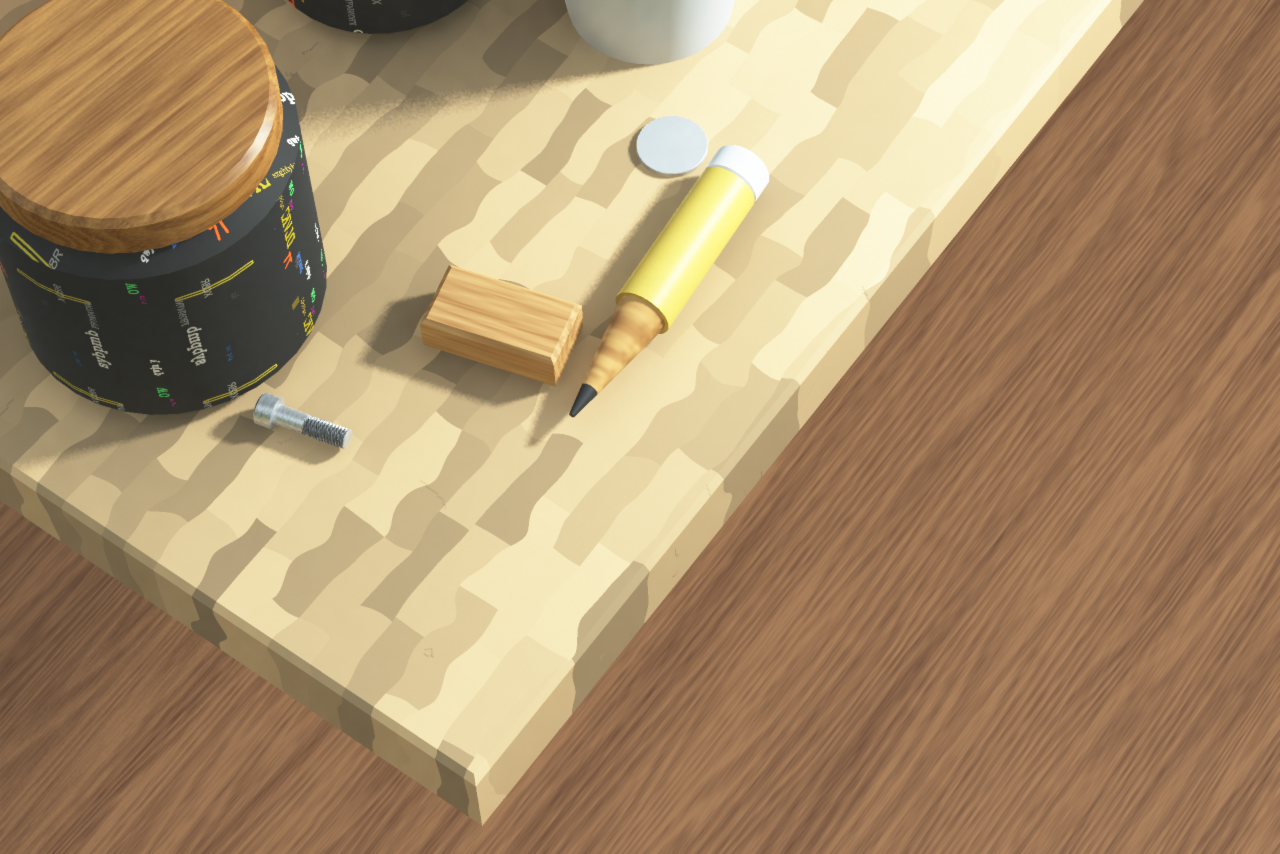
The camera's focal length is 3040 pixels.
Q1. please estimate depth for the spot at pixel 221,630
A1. It's roughly 834 mm from the lens.

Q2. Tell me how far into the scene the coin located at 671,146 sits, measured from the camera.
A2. Maybe 896 mm.

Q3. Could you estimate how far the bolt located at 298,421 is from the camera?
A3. 844 mm from the camera.

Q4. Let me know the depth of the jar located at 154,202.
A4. Approximately 777 mm.

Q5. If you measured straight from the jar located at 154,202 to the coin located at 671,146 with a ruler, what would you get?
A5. About 181 mm apart.

